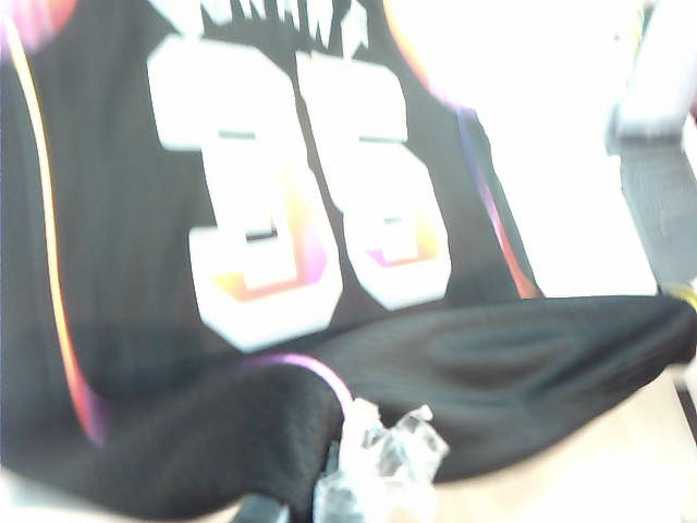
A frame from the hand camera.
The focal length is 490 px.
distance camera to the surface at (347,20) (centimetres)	43.7
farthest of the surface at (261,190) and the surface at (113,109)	surface at (261,190)
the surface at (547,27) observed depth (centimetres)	70.4
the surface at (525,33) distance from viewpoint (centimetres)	65.5
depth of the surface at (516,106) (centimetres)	58.0
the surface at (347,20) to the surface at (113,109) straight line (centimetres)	23.7
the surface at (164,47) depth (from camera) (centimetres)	31.6
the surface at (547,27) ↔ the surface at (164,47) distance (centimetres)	58.4
